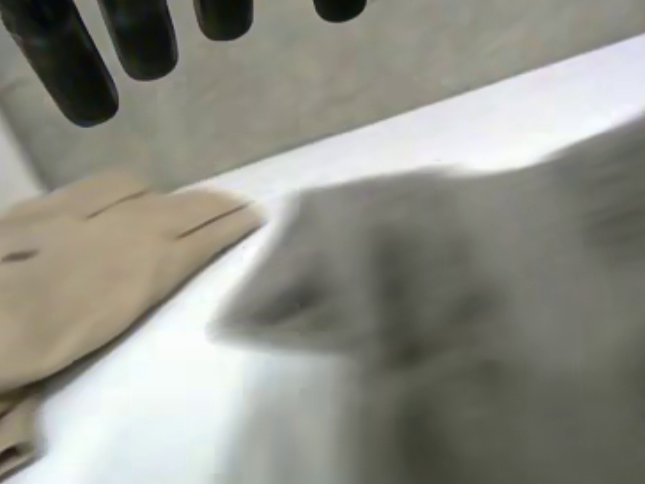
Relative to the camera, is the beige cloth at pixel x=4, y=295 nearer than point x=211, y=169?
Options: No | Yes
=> Yes
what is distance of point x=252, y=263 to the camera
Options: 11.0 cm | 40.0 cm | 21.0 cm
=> 40.0 cm
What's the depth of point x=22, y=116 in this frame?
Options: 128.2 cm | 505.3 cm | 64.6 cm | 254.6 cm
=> 64.6 cm
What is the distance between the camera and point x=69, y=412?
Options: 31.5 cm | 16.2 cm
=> 31.5 cm
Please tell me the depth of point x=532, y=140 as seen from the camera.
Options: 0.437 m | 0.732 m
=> 0.437 m
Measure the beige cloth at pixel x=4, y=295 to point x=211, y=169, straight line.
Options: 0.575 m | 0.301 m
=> 0.301 m
